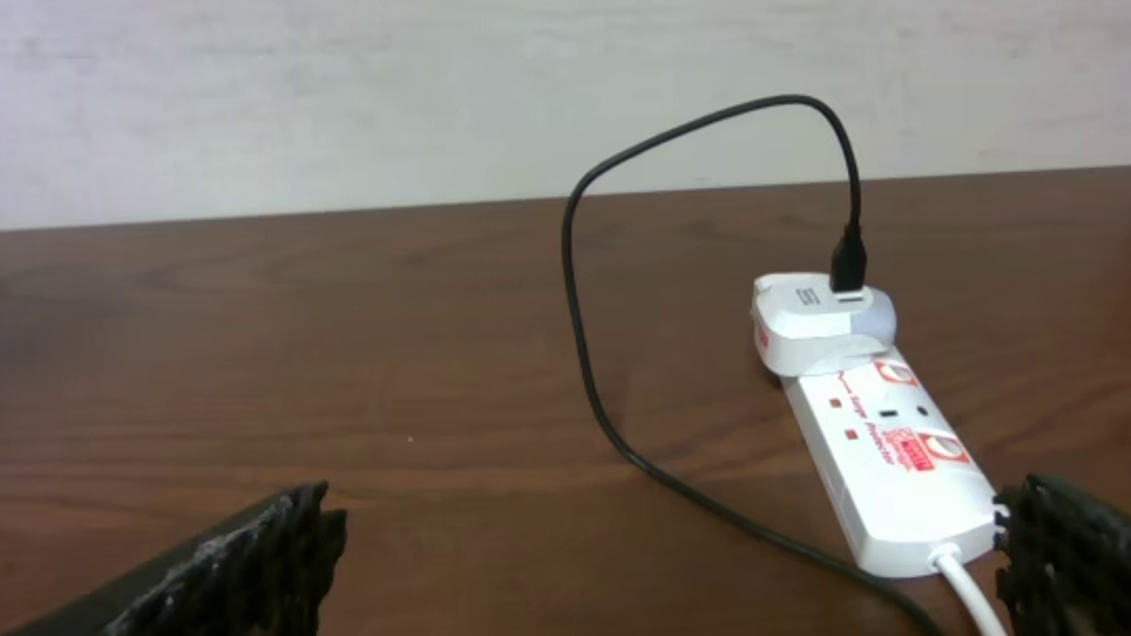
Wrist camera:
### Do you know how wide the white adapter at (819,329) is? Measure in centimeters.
7.1 centimeters or so.

